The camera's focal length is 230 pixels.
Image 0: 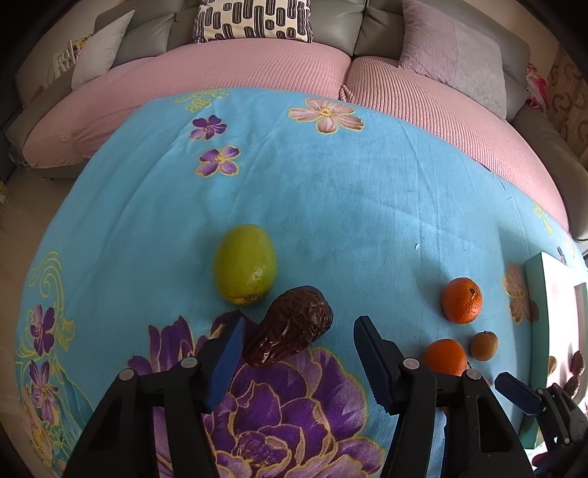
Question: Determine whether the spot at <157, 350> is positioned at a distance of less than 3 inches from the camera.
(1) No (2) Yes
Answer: (1)

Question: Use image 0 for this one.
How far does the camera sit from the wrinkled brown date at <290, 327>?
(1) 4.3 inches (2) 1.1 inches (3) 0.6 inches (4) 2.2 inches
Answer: (1)

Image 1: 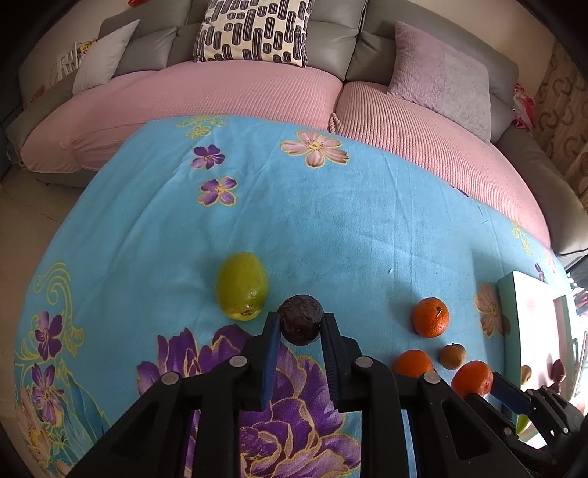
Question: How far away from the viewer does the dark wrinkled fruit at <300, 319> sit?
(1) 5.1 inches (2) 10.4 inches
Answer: (1)

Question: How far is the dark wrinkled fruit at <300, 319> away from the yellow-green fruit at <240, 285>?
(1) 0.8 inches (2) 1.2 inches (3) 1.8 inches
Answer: (3)

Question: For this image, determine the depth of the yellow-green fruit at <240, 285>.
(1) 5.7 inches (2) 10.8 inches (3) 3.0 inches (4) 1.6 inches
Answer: (1)

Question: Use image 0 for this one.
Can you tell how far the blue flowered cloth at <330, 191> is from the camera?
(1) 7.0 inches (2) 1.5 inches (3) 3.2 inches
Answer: (1)

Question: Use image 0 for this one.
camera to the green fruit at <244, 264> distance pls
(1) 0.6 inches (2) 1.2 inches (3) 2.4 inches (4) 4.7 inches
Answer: (4)

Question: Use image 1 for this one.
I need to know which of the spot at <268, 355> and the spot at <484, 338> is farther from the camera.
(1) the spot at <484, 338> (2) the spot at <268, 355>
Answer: (1)

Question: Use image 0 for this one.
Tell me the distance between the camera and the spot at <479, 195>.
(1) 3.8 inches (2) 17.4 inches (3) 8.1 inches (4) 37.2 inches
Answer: (3)

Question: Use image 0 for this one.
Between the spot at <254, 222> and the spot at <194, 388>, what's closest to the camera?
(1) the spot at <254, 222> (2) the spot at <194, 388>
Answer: (2)

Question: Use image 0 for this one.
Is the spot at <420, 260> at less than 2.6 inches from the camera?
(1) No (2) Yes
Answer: (1)

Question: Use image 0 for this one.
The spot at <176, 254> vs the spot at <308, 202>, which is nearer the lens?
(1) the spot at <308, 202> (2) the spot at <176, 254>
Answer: (2)

